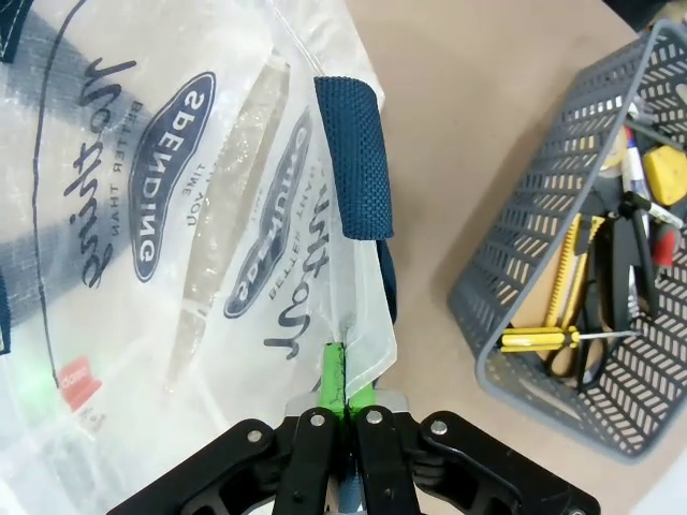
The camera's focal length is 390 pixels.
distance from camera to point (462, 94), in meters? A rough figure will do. Looks like 0.28 m.
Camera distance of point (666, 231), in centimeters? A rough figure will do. 27 cm from the camera.
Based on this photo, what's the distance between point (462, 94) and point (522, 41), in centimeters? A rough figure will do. Roughly 8 cm in a straight line.
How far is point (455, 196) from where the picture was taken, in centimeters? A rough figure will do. Maybe 30 cm.
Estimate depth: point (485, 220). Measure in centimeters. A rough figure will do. Looks like 30 cm.
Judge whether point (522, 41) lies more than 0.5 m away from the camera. no
